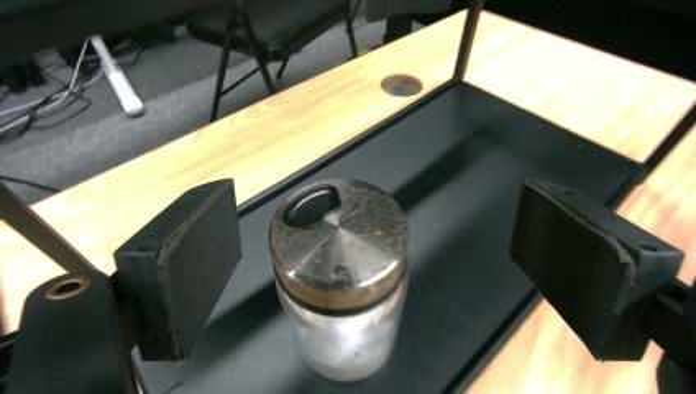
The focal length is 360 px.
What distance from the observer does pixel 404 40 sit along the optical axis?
0.521 metres

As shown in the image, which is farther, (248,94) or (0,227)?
(248,94)

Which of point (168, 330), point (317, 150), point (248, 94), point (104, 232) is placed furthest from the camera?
point (248, 94)

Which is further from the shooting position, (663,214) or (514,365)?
(663,214)

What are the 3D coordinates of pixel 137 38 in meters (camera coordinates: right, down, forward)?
(-1.269, -0.957, 2.126)

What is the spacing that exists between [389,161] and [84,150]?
167.6 centimetres

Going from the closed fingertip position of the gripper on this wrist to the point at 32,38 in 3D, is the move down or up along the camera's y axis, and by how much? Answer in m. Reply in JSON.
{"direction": "up", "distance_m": 0.059}

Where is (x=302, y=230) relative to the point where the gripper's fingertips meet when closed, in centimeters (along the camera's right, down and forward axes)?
(-2.7, 1.0, 2.1)

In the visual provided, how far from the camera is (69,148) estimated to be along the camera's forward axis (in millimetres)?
1515

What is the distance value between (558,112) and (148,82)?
208.3 centimetres

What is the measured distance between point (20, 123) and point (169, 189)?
6.253 feet

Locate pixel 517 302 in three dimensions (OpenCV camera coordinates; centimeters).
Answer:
(10.6, 6.6, 22.2)

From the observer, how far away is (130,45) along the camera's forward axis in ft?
6.983

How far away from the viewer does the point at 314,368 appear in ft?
0.631

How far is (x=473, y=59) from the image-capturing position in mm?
444

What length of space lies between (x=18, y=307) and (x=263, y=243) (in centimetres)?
15.9

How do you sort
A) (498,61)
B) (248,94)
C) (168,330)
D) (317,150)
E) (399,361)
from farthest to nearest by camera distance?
(248,94) > (498,61) > (317,150) > (399,361) > (168,330)

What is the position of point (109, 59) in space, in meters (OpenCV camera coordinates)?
(-1.249, -0.721, 1.847)

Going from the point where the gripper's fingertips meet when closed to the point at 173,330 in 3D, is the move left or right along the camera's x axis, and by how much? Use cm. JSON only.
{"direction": "left", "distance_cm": 4.5}

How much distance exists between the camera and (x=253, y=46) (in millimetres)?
1038

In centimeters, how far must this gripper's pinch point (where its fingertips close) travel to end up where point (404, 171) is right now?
19.5

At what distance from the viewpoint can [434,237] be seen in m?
0.254

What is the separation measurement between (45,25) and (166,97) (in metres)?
1.905

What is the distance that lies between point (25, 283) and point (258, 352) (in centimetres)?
17.4

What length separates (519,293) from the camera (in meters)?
0.226

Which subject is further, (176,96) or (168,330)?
(176,96)

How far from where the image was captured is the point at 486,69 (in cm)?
42.6
